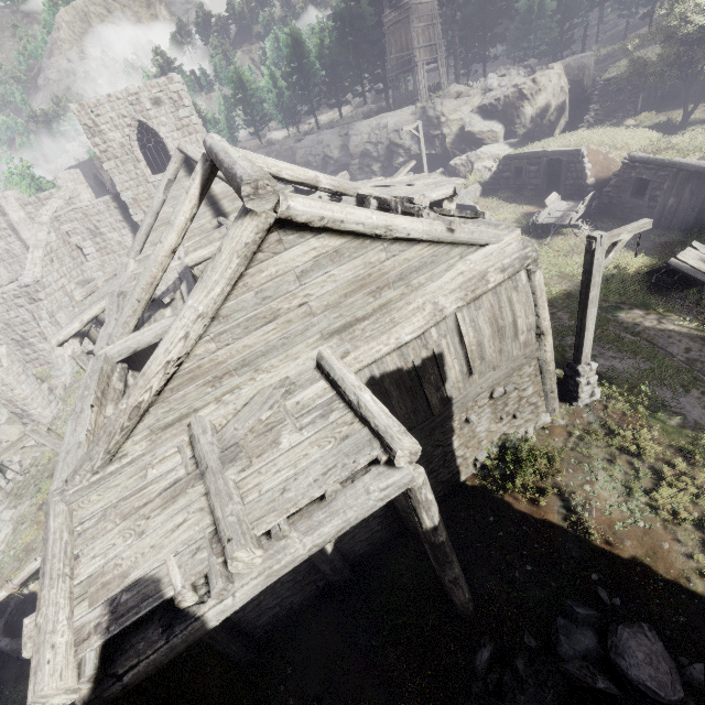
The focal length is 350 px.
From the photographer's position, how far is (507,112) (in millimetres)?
24766

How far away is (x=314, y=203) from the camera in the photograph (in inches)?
183

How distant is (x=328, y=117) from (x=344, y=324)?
80827mm

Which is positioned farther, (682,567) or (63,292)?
(63,292)

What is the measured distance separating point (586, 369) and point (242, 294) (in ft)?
29.8

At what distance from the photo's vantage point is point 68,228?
914 inches

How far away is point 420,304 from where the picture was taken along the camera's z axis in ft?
21.3

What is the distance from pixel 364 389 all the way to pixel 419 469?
1406mm

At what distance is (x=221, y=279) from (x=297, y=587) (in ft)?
23.9

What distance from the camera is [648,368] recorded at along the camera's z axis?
1024cm

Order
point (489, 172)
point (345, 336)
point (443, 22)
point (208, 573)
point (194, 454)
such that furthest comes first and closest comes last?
point (443, 22)
point (489, 172)
point (345, 336)
point (194, 454)
point (208, 573)

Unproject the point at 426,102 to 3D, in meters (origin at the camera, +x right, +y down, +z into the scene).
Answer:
(6.00, -20.13, 28.44)

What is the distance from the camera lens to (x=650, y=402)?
957 centimetres

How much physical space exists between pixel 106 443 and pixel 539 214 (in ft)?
66.6

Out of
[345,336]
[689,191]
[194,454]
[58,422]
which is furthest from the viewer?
[58,422]

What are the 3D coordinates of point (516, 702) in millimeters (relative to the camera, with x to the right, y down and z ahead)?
(2842, 6077, 6125)

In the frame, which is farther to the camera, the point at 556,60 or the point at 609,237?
the point at 556,60

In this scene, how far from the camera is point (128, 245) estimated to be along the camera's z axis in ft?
80.3

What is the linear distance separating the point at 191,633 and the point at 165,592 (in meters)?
0.56

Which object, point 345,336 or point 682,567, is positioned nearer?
point 345,336

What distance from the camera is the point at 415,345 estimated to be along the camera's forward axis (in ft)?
22.5

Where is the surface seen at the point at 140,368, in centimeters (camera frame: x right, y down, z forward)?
(-635, 48, 1056)

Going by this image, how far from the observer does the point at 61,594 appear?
13.8ft
